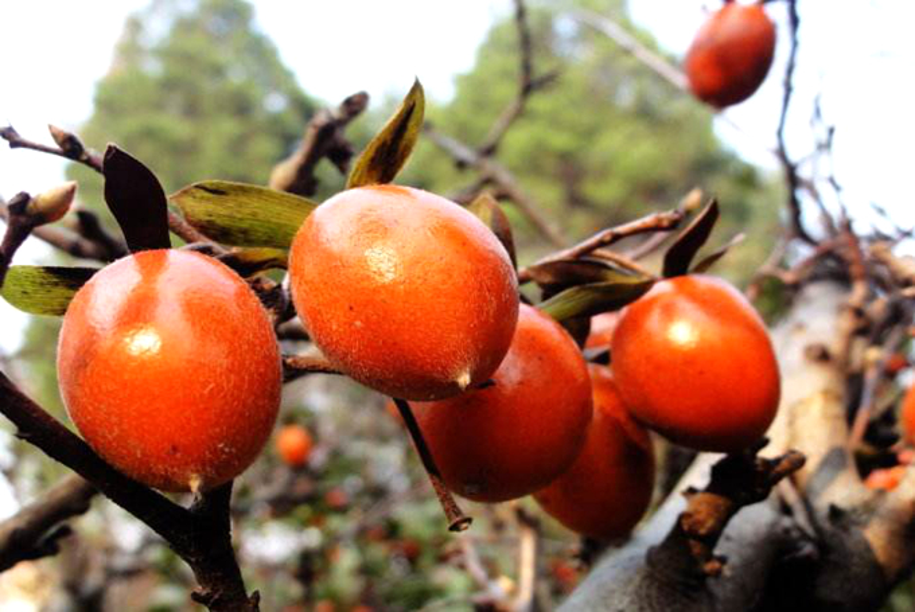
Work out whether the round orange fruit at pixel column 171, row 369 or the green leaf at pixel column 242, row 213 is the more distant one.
The green leaf is further away.
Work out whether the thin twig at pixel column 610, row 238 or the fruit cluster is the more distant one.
The thin twig is further away.
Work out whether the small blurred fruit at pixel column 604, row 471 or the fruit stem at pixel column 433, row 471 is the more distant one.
The small blurred fruit is further away.
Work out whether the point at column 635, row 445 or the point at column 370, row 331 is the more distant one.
The point at column 635, row 445 is further away.
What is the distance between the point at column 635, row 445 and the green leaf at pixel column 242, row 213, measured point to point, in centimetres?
6.6 centimeters
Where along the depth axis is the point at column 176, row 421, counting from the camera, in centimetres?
Estimated at 12.6 centimeters.
